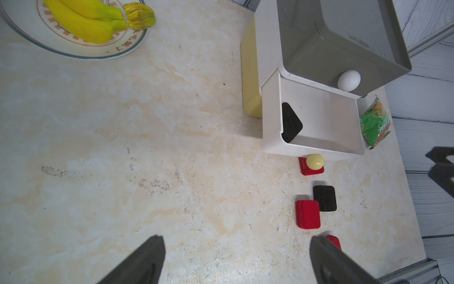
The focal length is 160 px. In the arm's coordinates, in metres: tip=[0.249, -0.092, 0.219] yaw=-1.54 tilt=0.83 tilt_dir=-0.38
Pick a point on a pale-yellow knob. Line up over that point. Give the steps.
Pale-yellow knob: pixel (315, 161)
Where the gripper would land: (185, 212)
Gap right in the image ≈ 0.217 m
Gap up in the image ≈ 0.084 m
Image right, in the arm's axes = (cos(yaw), sin(yaw)) = (cos(-1.54), sin(-1.54)) = (0.031, -1.000)
Image up, in the arm's axes = (-sin(yaw), cos(yaw)) = (1.000, 0.031)
Move = gap right × image right + gap up × image up = 0.217 × (0.031, -1.000) + 0.084 × (1.000, 0.031) = (0.091, -0.214) m
Goal = tip + move = (0.249, -0.092) + (0.091, -0.214) = (0.340, -0.306) m
Distance to move = √(0.091² + (-0.214)²) = 0.233 m
Lined up already (within 0.02 m)? 0.233 ≥ 0.02, so no
